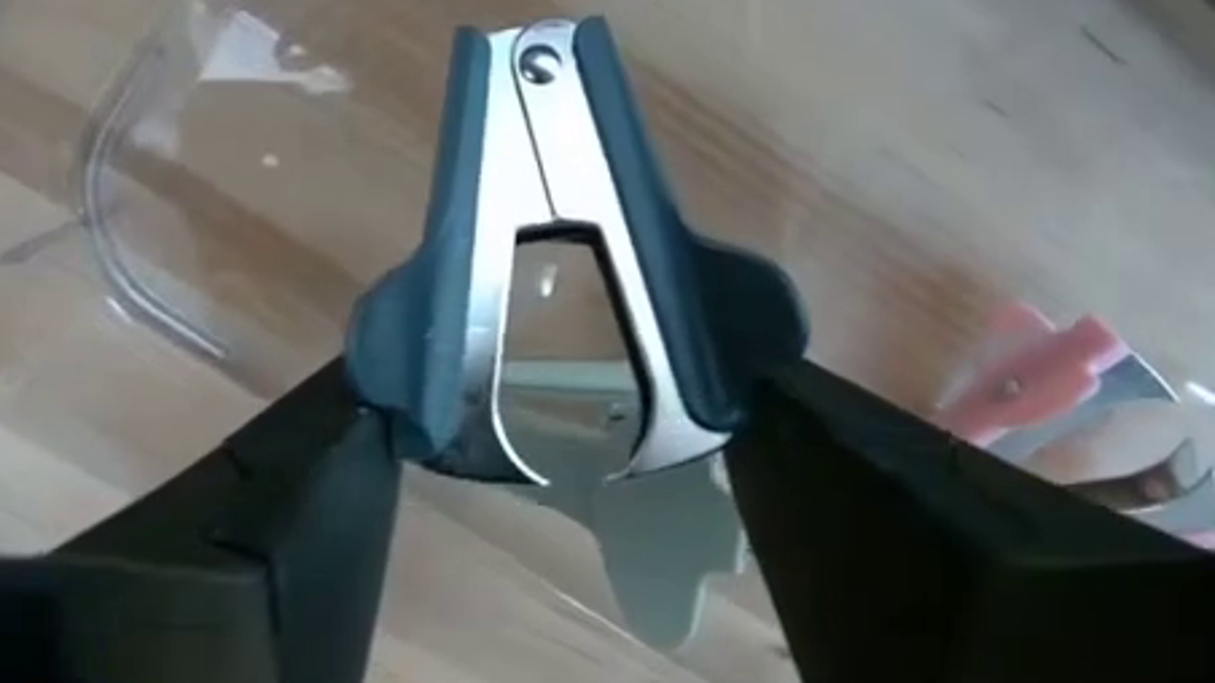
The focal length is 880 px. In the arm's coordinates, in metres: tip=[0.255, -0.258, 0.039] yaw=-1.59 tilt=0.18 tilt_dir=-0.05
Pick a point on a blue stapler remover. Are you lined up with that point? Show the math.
Blue stapler remover: at (552, 270)
Spot straight below the gripper: (570, 369)
Gap right in the image ≈ -0.003 m
Gap up in the image ≈ 0.015 m
Image right, in the arm's axes = (cos(yaw), sin(yaw)) = (cos(-1.59), sin(-1.59)) = (-0.019, -1.000)
Image up, in the arm's axes = (-sin(yaw), cos(yaw)) = (1.000, -0.019)
Move = gap right × image right + gap up × image up = -0.003 × (-0.019, -1.000) + 0.015 × (1.000, -0.019) = (0.015, 0.003) m
Target = tip + move = (0.255, -0.258) + (0.015, 0.003) = (0.270, -0.255) m
Distance to move = √(0.015² + 0.003²) = 0.015 m
Lined up (within 0.02 m)? 0.015 < 0.02, so yes
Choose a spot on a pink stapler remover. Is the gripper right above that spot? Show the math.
Pink stapler remover: at (1068, 377)
Spot straight below the gripper: (570, 369)
Gap right in the image ≈ 0.092 m
Gap up in the image ≈ -0.016 m
Image right, in the arm's axes = (cos(yaw), sin(yaw)) = (cos(-1.59), sin(-1.59)) = (-0.019, -1.000)
Image up, in the arm's axes = (-sin(yaw), cos(yaw)) = (1.000, -0.019)
Move = gap right × image right + gap up × image up = 0.092 × (-0.019, -1.000) + (-0.016) × (1.000, -0.019) = (-0.018, -0.092) m
Target = tip + move = (0.255, -0.258) + (-0.018, -0.092) = (0.237, -0.350) m
Distance to move = √((-0.018)² + (-0.092)²) = 0.094 m
Lined up (within 0.02 m)? 0.094 ≥ 0.02, so no
